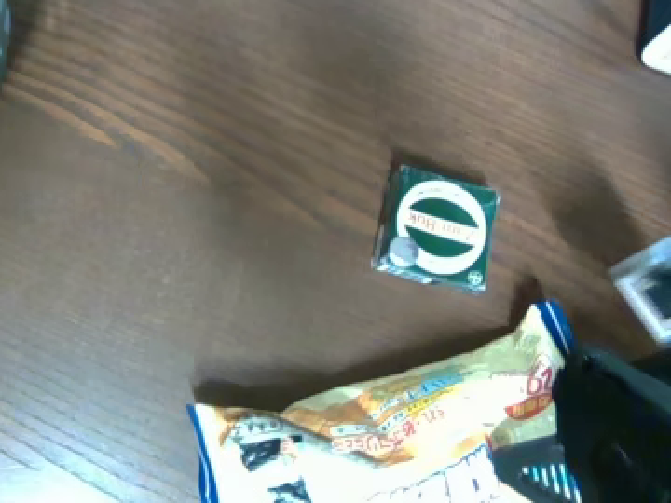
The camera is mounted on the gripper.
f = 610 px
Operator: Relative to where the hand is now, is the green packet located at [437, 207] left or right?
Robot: right
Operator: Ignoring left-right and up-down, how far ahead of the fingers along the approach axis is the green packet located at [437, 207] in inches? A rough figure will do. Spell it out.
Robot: ten inches
